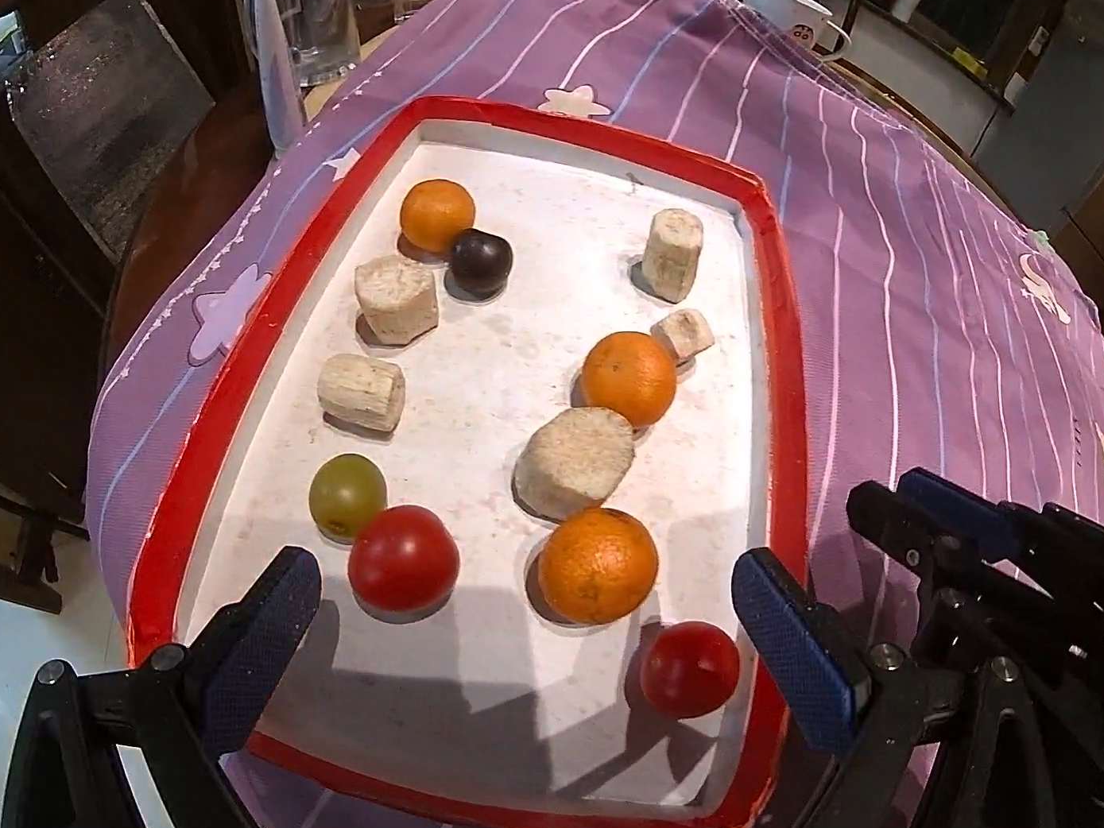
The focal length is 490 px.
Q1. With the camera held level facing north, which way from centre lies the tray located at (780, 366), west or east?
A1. East

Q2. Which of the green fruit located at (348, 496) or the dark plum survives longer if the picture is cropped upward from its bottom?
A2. The dark plum

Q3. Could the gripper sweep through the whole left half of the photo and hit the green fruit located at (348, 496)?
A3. Yes

